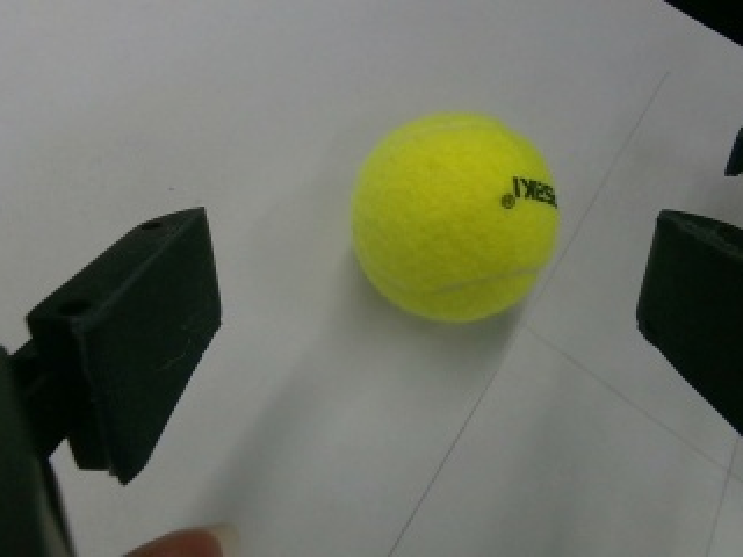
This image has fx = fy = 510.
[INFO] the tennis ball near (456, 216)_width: 62 millimetres
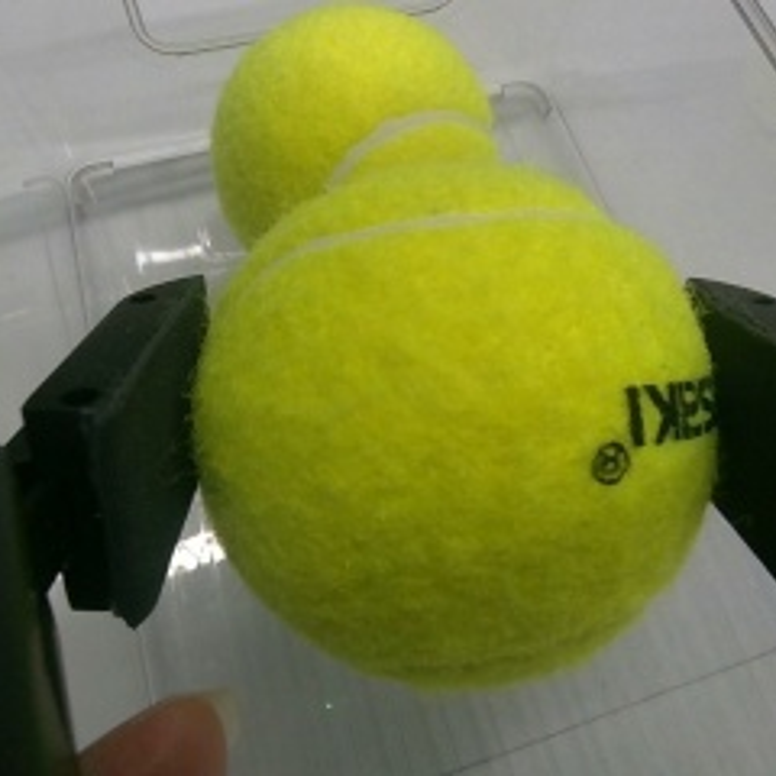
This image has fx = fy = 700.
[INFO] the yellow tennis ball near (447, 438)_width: 64 millimetres
